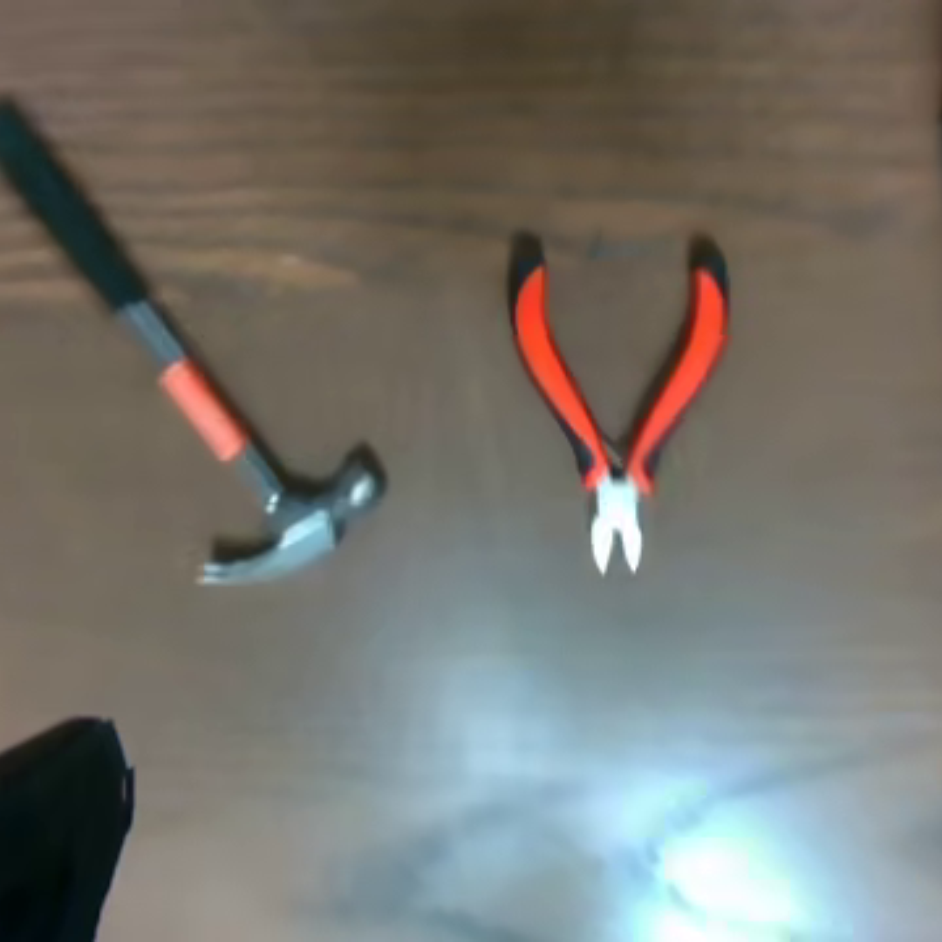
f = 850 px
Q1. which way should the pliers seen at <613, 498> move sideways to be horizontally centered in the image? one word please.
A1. left

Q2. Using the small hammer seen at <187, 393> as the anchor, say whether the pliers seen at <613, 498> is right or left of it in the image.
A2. right

